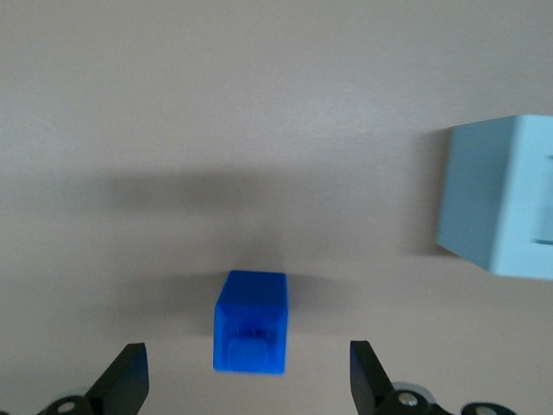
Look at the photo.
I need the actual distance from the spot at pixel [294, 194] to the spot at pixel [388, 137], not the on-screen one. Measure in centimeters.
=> 8.2 cm.
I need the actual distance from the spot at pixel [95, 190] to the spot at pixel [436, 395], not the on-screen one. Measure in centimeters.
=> 32.2 cm.
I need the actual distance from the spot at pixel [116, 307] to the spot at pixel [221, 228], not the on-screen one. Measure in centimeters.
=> 10.8 cm.
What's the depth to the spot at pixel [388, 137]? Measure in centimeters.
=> 27.7 cm.
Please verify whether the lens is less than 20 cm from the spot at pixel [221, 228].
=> No.
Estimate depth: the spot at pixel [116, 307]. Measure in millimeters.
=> 294 mm.
